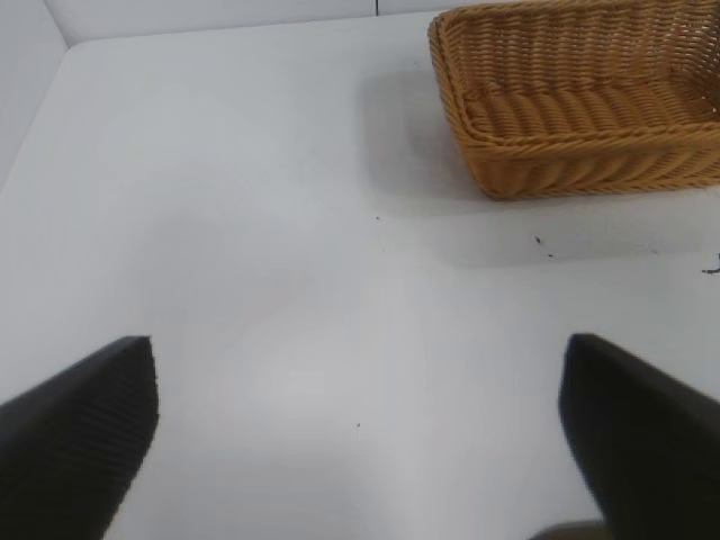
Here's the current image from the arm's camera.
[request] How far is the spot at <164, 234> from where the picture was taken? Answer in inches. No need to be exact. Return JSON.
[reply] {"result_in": 19}
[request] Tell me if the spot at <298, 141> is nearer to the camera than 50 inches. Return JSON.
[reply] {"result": true}
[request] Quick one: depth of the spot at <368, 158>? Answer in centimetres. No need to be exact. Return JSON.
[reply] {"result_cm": 54}
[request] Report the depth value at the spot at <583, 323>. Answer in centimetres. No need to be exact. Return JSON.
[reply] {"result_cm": 41}
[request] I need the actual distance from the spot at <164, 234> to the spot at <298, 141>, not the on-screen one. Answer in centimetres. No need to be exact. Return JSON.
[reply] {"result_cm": 15}
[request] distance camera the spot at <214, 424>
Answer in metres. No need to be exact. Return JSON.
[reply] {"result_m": 0.38}
